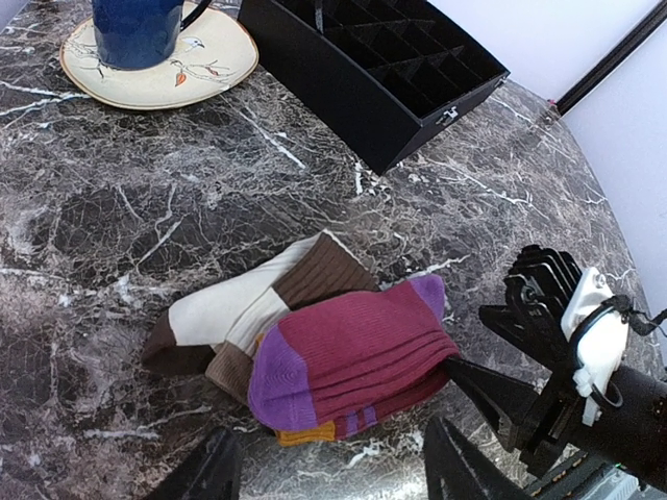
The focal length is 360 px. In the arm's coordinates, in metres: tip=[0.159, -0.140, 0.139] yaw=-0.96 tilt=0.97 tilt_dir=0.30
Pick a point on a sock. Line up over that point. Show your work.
Sock: at (352, 353)
Going straight down, the gripper lands at: (243, 430)
Error right in the picture ~ 0.060 m
Error up in the picture ~ 0.049 m
Picture right, in the arm's axes = (cos(yaw), sin(yaw)) = (cos(-0.96), sin(-0.96)) = (0.574, -0.819)
Picture up, in the arm's axes = (-sin(yaw), cos(yaw)) = (0.819, 0.574)
Move = error right * picture right + error up * picture up = 0.060 * (0.574, -0.819) + 0.049 * (0.819, 0.574) = (0.075, -0.021) m
Target = tip + move = (0.159, -0.140) + (0.075, -0.021) = (0.234, -0.161) m
Length of the move = sqrt(0.075**2 + (-0.021)**2) = 0.078 m
Lined up before the move (within 0.02 m)? 0.078 >= 0.02, so no
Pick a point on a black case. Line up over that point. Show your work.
Black case: at (390, 73)
Going straight down, the gripper lands at: (243, 430)
Error right in the picture ~ 0.112 m
Error up in the picture ~ 0.338 m
Picture right, in the arm's axes = (cos(yaw), sin(yaw)) = (cos(-0.96), sin(-0.96)) = (0.574, -0.819)
Picture up, in the arm's axes = (-sin(yaw), cos(yaw)) = (0.819, 0.574)
Move = error right * picture right + error up * picture up = 0.112 * (0.574, -0.819) + 0.338 * (0.819, 0.574) = (0.341, 0.102) m
Target = tip + move = (0.159, -0.140) + (0.341, 0.102) = (0.500, -0.038) m
Length of the move = sqrt(0.341**2 + 0.102**2) = 0.356 m
Lined up before the move (within 0.02 m)? 0.356 >= 0.02, so no
